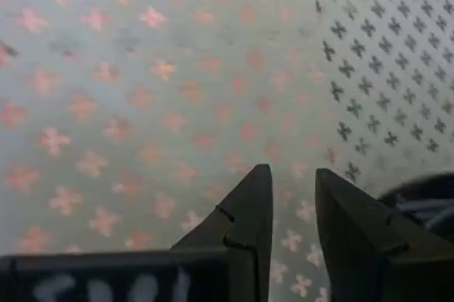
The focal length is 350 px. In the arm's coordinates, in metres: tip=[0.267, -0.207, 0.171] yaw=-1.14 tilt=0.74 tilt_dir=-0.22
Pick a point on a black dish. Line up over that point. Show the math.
Black dish: at (448, 206)
Going straight down, the gripper lands at: (283, 183)
Gap right in the image ≈ 0.057 m
Gap up in the image ≈ -0.008 m
Image right, in the arm's axes = (cos(yaw), sin(yaw)) = (cos(-1.14), sin(-1.14)) = (0.418, -0.909)
Image up, in the arm's axes = (-sin(yaw), cos(yaw)) = (0.909, 0.418)
Move = gap right * image right + gap up * image up = 0.057 * (0.418, -0.909) + (-0.008) * (0.909, 0.418) = (0.017, -0.055) m
Target = tip + move = (0.267, -0.207) + (0.017, -0.055) = (0.284, -0.262) m
Distance to move = sqrt(0.017^2 + (-0.055)^2) = 0.058 m
Lined up before the move (within 0.02 m)? 0.058 >= 0.02, so no
